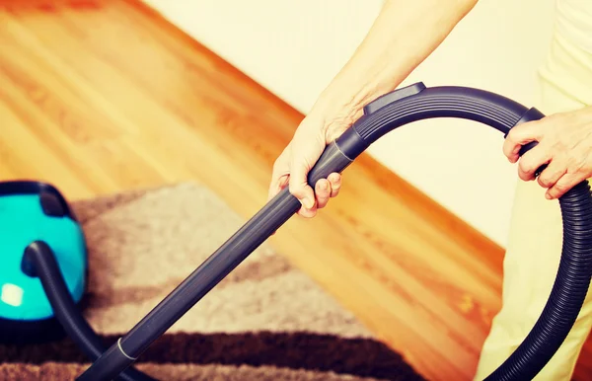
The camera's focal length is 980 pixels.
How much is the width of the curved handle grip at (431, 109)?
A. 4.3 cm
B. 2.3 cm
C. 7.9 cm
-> A
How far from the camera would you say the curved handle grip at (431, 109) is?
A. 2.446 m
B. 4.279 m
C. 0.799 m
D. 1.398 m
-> D
